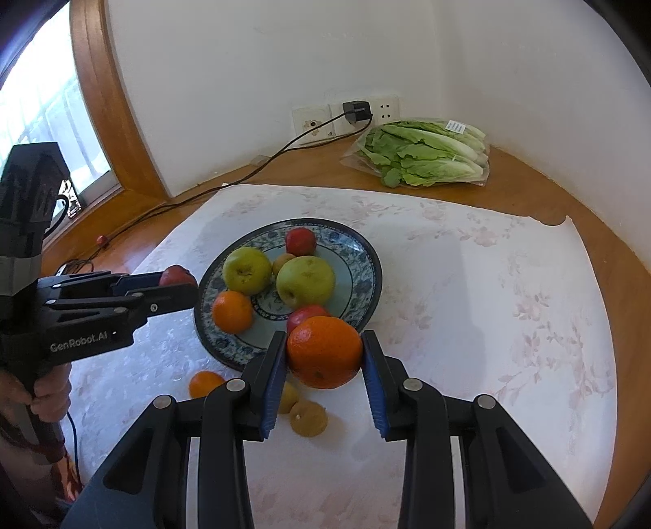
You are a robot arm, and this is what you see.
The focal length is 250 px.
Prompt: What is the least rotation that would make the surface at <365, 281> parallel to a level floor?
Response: 30 deg

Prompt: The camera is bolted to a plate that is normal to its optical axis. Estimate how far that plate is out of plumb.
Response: 44 deg

